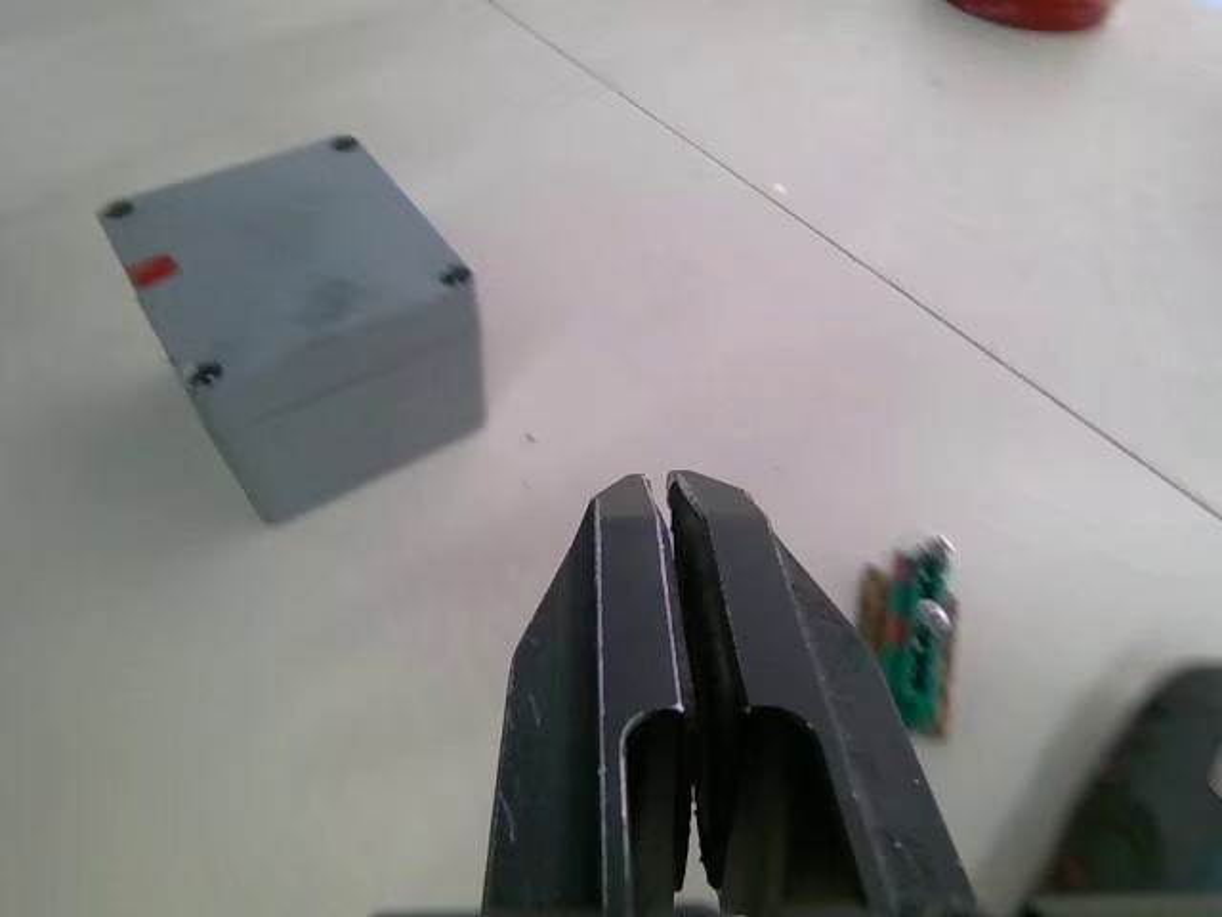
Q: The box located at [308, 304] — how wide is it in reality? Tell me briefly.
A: Roughly 0.071 m.
